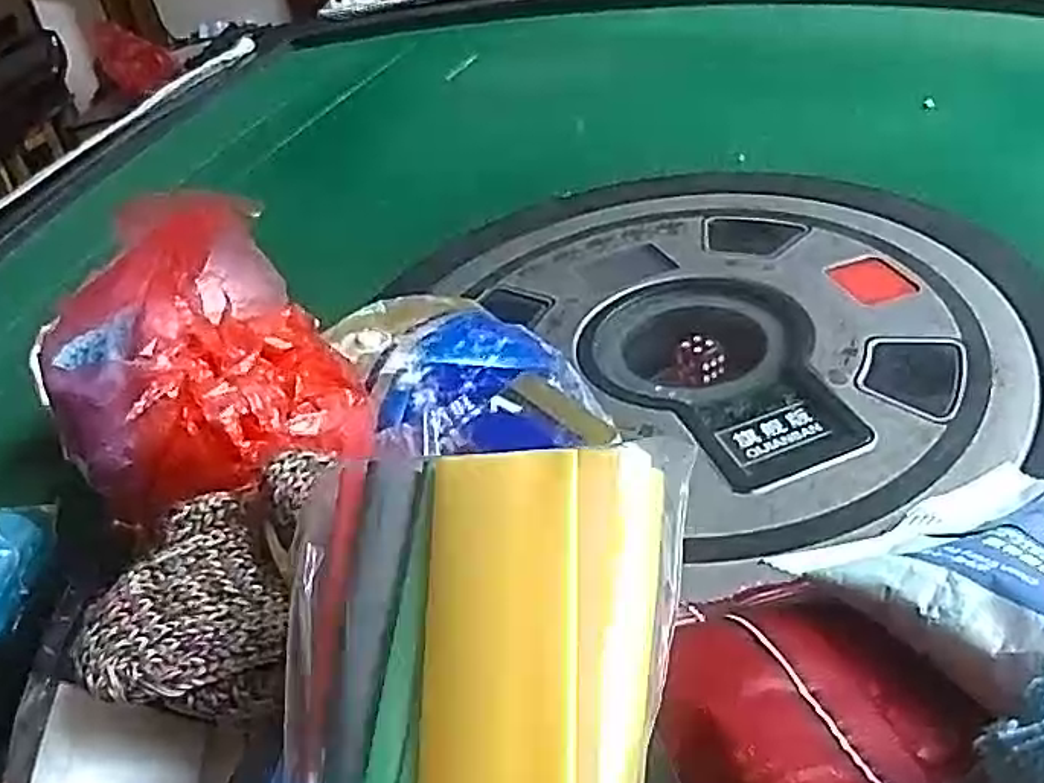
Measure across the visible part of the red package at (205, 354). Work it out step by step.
Physical size ≈ 4.7 cm
Edges: (64, 444), (289, 301)
Apparent size = √((289 − 64)² + (444 − 301)²) = 267 px
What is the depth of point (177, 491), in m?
0.15
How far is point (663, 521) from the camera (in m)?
0.10
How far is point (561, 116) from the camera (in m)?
0.40
